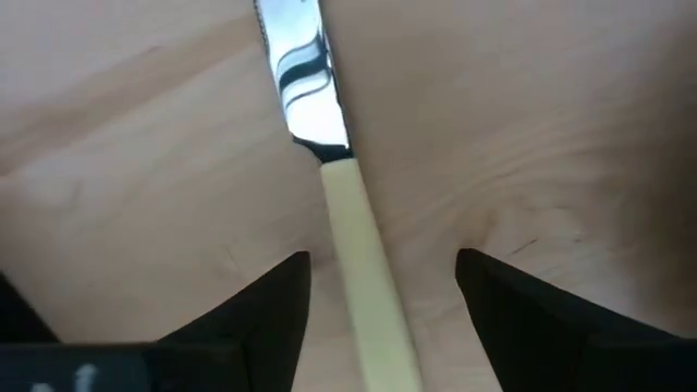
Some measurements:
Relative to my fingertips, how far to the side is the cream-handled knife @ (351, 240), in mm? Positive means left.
10
